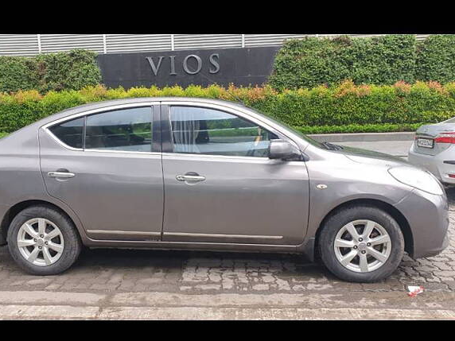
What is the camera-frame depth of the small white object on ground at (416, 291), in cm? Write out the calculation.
Edges: (407, 289), (423, 289)
Actual size across the line of sight: about 14.2 cm
Apparent size = 423 - 407 = 16 px
Focal length: about 410 px
Depth = focal length * actual size / apparent size = 410 * 14.2 / 16 = 363.9 cm
